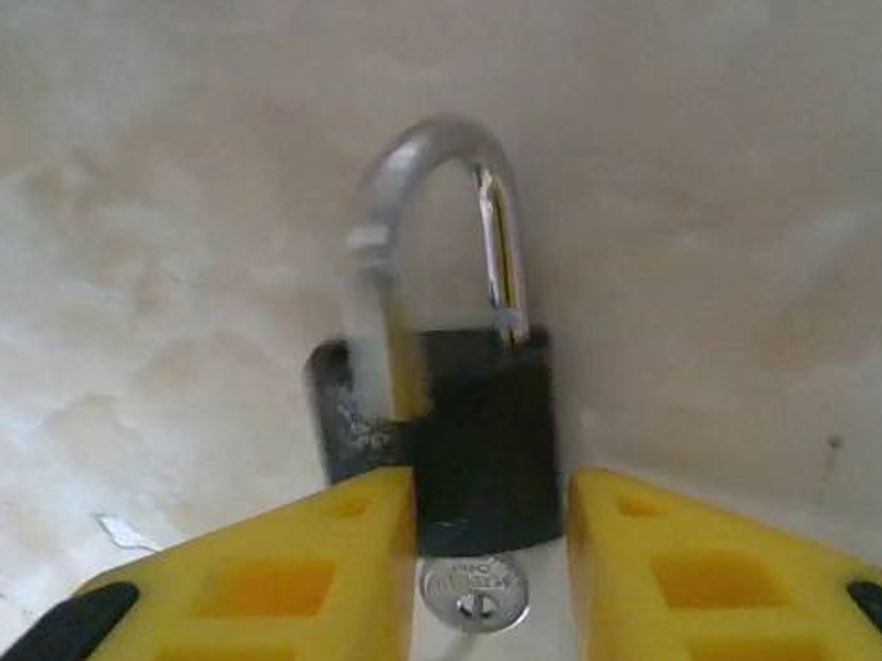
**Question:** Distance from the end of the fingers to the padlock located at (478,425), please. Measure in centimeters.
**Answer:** 1.0 centimeters

